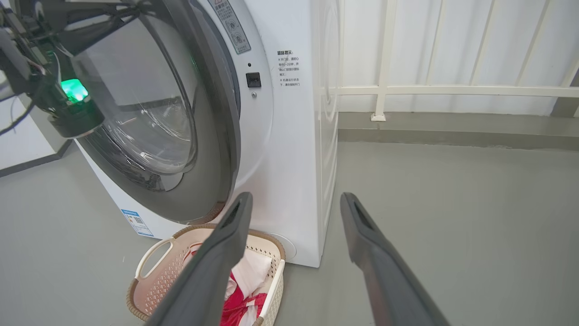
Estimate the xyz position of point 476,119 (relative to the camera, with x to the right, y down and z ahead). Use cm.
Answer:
(95.9, -31.2, 109.5)

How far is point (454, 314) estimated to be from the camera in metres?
0.465

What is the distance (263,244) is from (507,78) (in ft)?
4.521

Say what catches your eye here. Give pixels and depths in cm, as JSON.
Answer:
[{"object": "washing machine", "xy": [298, 149], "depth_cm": 38.0}]

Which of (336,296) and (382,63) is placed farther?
(382,63)

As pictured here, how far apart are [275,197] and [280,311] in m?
0.272

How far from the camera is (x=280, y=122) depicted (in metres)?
0.360

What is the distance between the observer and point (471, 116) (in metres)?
1.128

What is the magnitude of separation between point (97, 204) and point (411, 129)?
1.475 meters

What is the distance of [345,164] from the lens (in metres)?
1.010

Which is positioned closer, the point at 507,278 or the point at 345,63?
the point at 507,278

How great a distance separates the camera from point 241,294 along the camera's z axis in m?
0.500

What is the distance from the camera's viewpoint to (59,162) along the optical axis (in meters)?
1.365

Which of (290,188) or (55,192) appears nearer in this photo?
(290,188)

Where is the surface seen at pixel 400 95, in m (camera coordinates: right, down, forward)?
(0.623, -0.471, 1.211)

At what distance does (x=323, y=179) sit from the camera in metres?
0.469

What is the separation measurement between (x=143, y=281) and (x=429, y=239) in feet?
2.424

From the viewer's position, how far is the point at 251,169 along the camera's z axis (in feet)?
1.456
